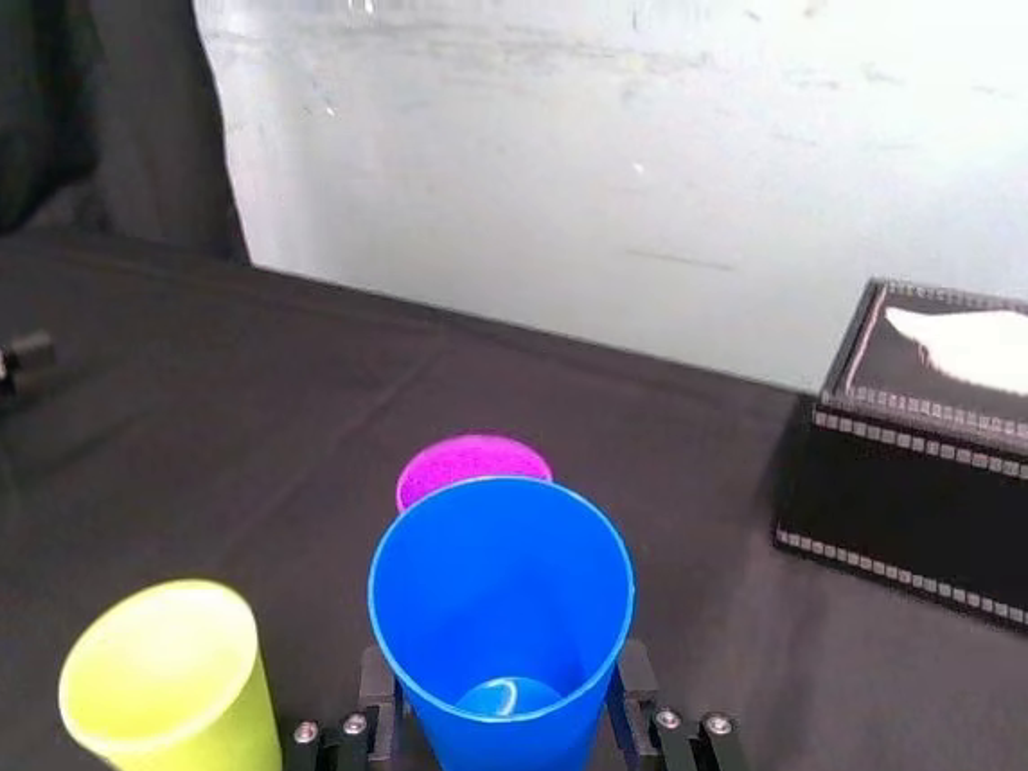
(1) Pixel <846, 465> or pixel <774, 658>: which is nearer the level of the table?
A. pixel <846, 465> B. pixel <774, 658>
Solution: B.
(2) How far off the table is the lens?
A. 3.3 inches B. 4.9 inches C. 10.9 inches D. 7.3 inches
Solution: C.
